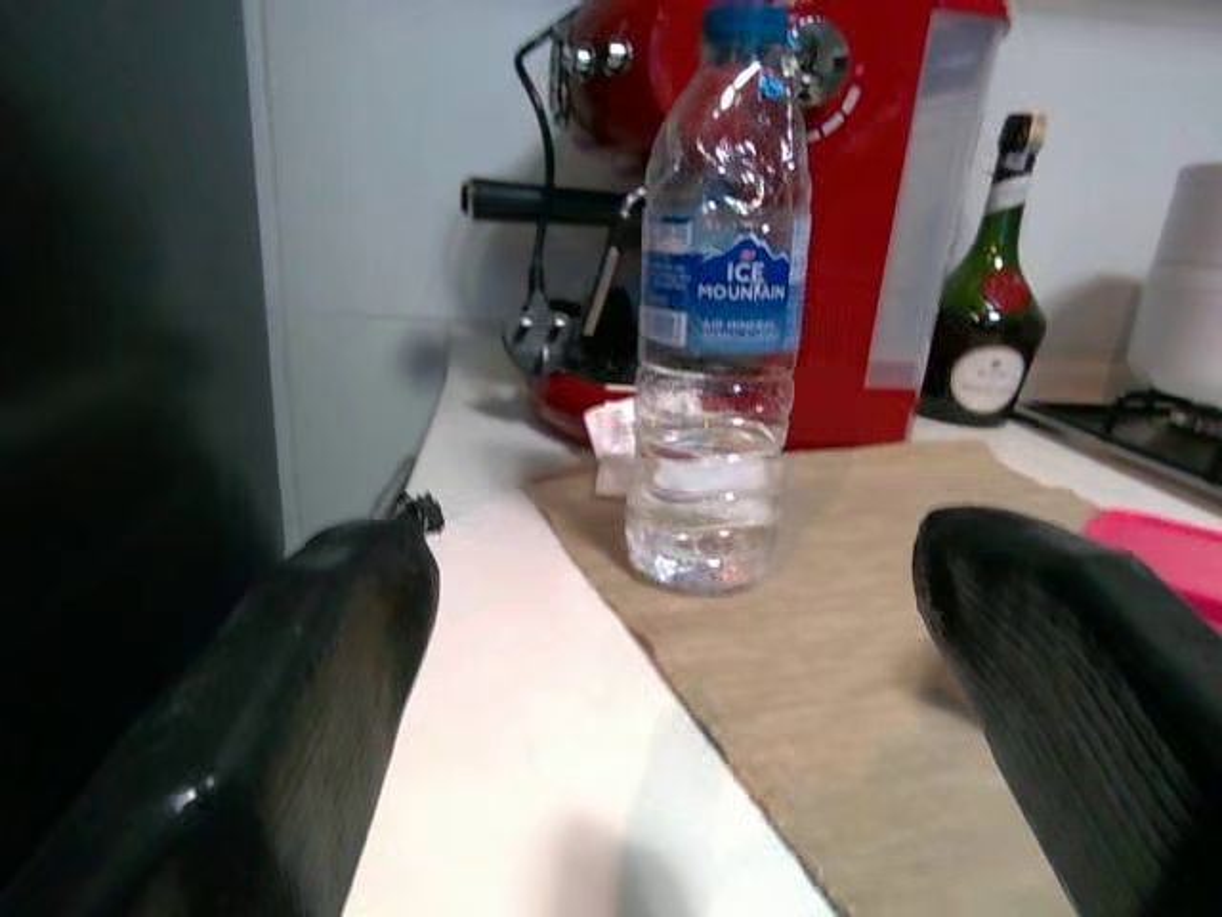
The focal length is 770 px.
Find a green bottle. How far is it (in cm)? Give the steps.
Pixel: (988, 287)
Opposite edges: (969, 424), (1035, 114)
Apparent size = sqrt((1035 - 969)^2 + (424 - 114)^2) = 317 px
Real size: about 24.1 cm
Depth = focal length * real size / apparent size = 770 * 24.1 / 317 = 58.5 cm
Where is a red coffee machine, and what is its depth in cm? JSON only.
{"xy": [898, 213], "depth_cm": 45.8}
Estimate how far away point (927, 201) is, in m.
0.463
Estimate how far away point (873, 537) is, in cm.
37.9
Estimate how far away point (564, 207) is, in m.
0.522
